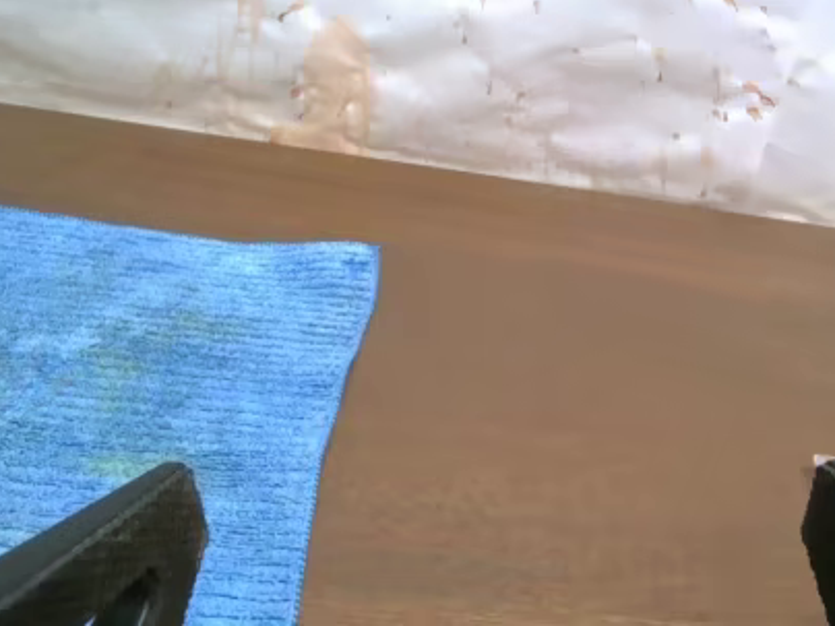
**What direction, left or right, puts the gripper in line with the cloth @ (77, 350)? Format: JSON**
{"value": "left"}

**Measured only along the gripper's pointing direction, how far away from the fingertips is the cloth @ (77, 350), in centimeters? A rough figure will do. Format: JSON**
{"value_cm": 20}

